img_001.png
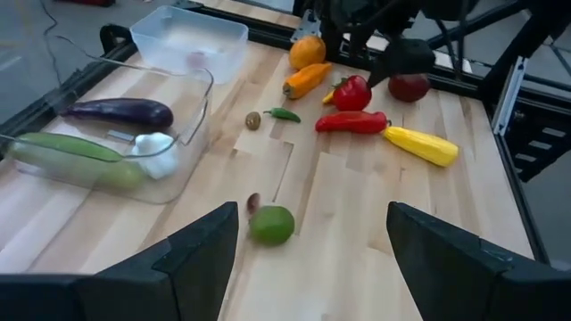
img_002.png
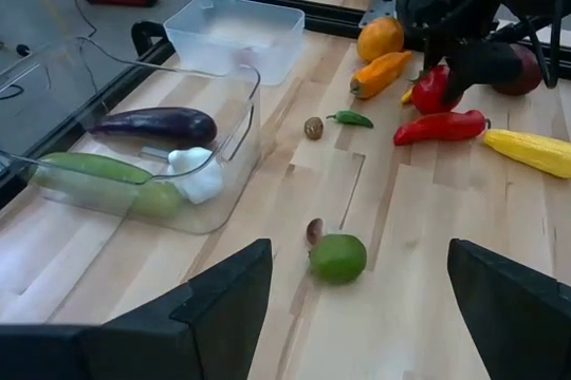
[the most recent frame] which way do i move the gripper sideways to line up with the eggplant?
left
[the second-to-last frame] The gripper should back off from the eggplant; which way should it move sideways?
right
